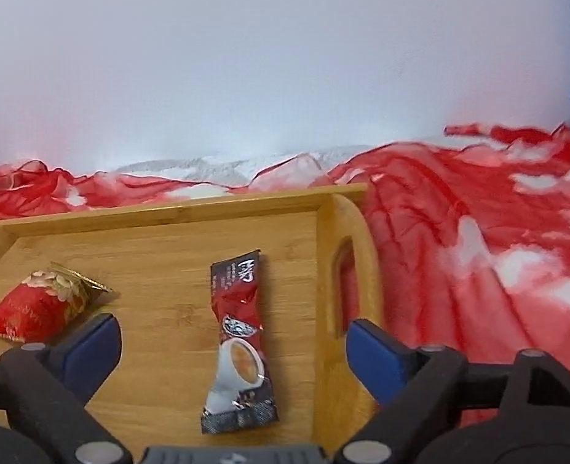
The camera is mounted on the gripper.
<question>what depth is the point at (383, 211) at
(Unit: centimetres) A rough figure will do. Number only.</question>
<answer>38</answer>
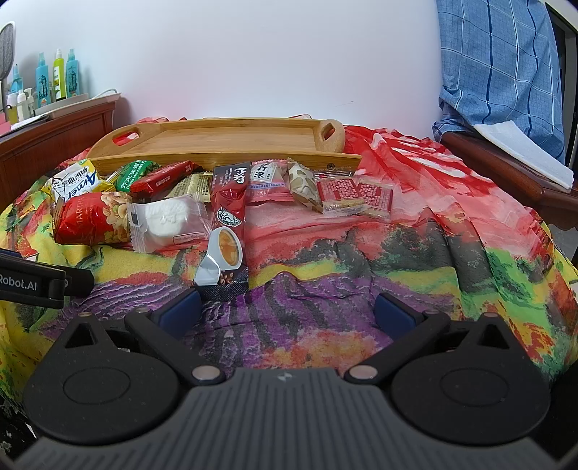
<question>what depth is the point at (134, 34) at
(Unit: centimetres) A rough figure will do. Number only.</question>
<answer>56</answer>
